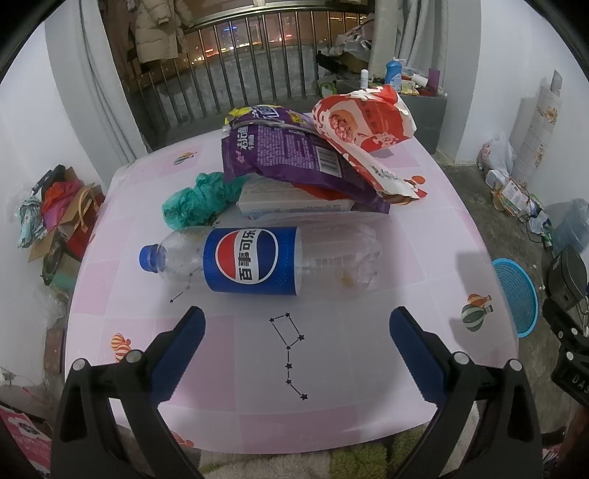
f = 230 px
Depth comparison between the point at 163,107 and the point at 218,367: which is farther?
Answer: The point at 163,107
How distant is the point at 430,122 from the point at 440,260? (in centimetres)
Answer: ~112.4 cm
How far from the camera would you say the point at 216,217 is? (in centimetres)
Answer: ~27.7 cm
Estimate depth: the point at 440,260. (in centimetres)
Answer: ~21.2 cm
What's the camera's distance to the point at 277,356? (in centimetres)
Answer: ~17.6 cm
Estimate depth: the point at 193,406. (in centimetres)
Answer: ~15.0 cm
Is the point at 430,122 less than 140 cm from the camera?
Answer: Yep
